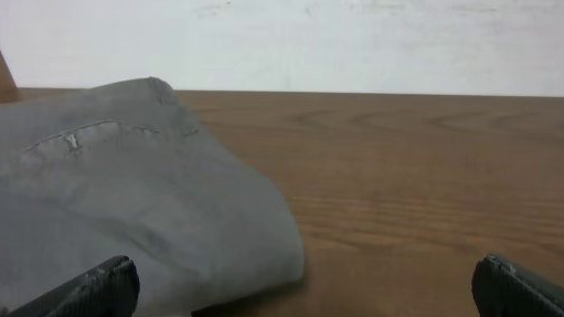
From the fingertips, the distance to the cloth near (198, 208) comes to 0.14 m.
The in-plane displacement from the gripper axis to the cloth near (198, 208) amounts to 0.06 m to the left and 0.05 m down.
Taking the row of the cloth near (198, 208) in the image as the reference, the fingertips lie below it.
